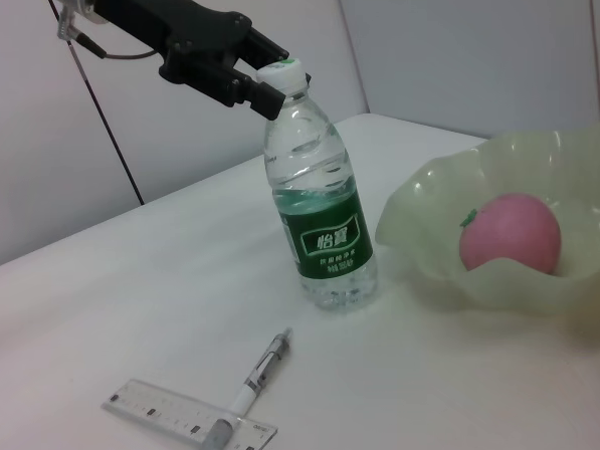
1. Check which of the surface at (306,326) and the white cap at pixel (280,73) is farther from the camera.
The surface at (306,326), by depth.
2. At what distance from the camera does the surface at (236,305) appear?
It's roughly 50.4 cm from the lens.
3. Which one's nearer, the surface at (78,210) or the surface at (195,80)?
It looks like the surface at (195,80) is nearer.
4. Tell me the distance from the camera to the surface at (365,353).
Its depth is about 40.2 cm.
